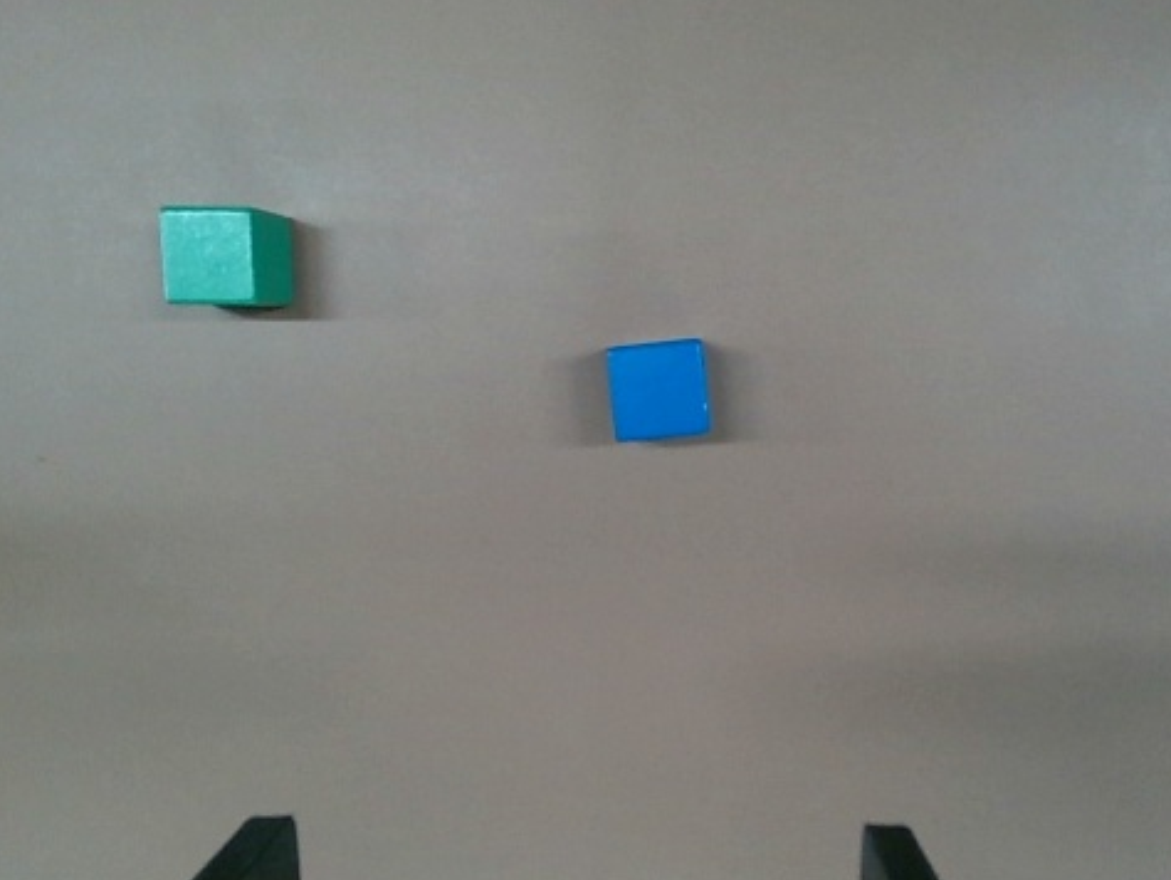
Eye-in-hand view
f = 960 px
Operator: How wide should I open the fingers to get around the block at column 228, row 253 (centimetres)? Leave out the unit.
Robot: 6.5
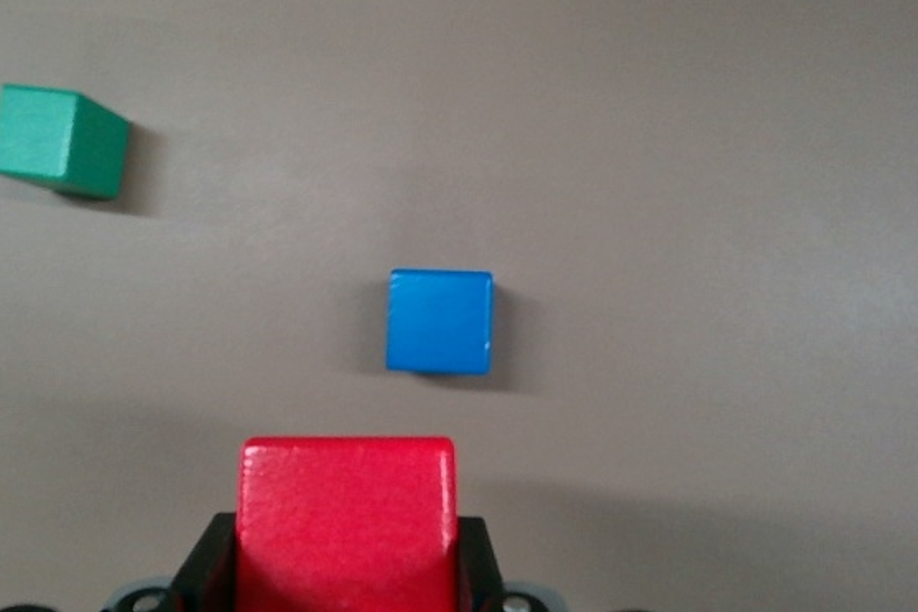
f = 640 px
Operator: How wide should I open the fingers to get around the blue block at column 441, row 310 (centimetres)? Leave out the unit.
Robot: 5.0
